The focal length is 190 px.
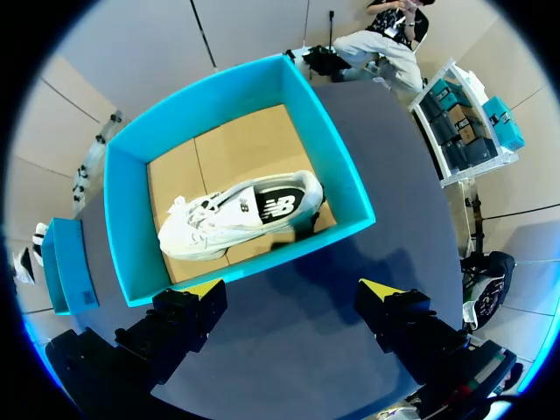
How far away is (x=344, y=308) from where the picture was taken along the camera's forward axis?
318 millimetres

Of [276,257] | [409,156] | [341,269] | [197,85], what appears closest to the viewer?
[276,257]

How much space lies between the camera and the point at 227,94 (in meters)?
0.266

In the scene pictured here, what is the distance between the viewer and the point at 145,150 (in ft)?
0.939

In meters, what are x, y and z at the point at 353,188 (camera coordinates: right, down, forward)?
(0.074, -0.032, 0.210)

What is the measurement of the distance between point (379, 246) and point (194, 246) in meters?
0.331

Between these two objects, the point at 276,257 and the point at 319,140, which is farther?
the point at 319,140

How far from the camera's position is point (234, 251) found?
1.047 ft

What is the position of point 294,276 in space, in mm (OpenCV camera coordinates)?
(4, 111, 323)

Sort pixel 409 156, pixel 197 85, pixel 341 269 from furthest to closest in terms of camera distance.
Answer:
pixel 409 156 > pixel 341 269 > pixel 197 85

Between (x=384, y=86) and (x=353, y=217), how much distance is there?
44.5 centimetres

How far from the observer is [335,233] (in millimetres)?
196

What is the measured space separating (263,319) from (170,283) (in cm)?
20.7

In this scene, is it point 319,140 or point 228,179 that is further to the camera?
point 228,179

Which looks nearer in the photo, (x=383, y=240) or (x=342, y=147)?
(x=342, y=147)

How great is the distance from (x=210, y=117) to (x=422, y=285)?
0.589 metres

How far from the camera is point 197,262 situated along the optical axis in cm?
31.3

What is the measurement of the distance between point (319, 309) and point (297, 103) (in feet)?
1.225

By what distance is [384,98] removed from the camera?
38.2cm

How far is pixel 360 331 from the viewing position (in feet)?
1.027

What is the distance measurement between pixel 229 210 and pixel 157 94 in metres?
1.376

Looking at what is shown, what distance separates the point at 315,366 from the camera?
300 mm

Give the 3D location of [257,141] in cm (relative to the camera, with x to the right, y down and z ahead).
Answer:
(-6.9, -14.7, 34.3)
